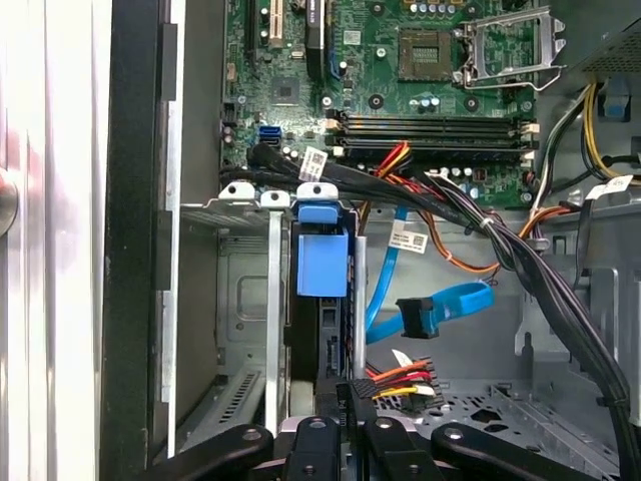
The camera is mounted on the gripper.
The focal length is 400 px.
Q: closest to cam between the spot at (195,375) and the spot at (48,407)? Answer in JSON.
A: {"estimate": "spot at (195,375)"}
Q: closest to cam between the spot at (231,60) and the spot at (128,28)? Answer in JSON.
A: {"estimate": "spot at (128,28)"}
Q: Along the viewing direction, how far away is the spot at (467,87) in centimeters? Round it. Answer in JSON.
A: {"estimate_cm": 31}
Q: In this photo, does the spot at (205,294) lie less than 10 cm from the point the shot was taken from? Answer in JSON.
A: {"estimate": false}
